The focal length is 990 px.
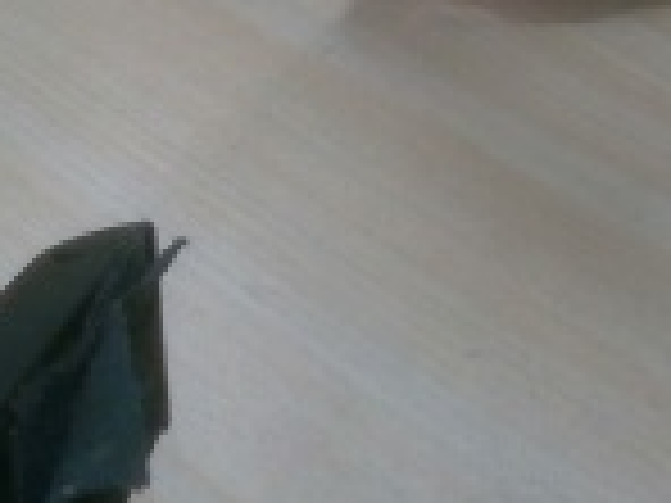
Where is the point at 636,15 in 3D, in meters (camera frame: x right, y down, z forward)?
(0.062, -0.049, 0.198)

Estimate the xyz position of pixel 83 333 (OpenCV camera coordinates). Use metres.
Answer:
(-0.020, 0.006, 0.081)

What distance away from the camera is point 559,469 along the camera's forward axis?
0.143 metres

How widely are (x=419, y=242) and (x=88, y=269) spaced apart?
8.7 cm

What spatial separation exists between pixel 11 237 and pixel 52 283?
94 millimetres

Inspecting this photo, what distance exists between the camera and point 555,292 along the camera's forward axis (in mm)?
161

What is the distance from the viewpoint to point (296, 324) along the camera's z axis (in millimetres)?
160

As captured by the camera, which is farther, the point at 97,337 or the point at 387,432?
the point at 387,432

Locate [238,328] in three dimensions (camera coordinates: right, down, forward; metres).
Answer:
(-0.015, 0.012, 0.161)

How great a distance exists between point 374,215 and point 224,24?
59 mm

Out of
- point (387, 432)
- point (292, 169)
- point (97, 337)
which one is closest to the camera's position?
point (97, 337)

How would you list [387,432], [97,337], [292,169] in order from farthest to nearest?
1. [292,169]
2. [387,432]
3. [97,337]

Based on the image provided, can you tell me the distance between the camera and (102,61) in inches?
7.86

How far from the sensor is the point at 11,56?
0.202m

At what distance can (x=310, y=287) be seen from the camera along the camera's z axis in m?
0.164

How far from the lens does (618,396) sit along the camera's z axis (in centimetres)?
14.9

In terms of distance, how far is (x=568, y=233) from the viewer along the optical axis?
16.8 centimetres

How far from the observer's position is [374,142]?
18.2 cm

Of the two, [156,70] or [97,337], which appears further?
[156,70]

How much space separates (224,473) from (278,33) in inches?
3.72

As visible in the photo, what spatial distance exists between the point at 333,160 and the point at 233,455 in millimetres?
59

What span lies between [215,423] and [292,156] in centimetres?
5.4
